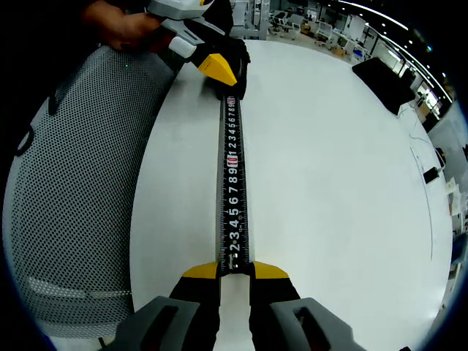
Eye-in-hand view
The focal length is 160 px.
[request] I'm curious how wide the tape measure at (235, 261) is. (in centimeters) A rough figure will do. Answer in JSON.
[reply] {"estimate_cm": 2}
